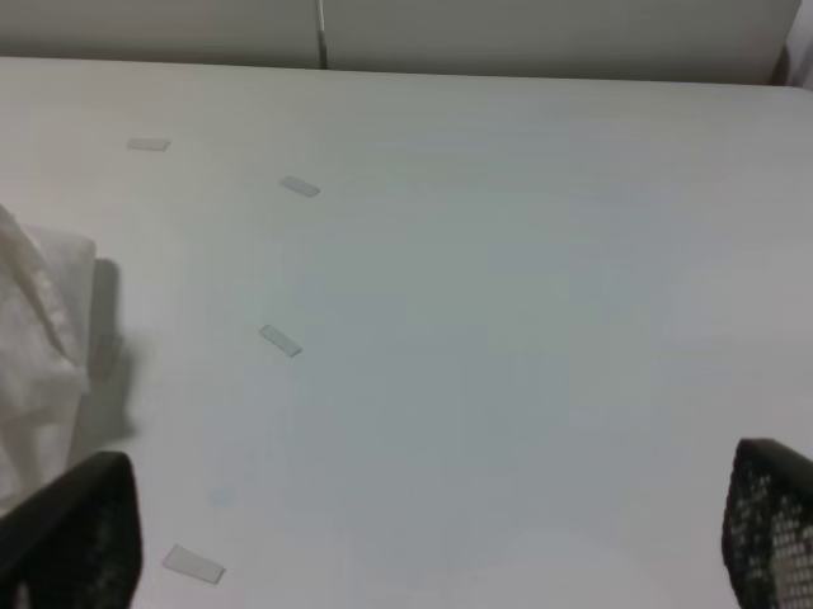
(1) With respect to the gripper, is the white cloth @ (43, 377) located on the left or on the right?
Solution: Left.
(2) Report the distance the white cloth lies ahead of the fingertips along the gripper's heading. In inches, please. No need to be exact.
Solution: 7 inches.
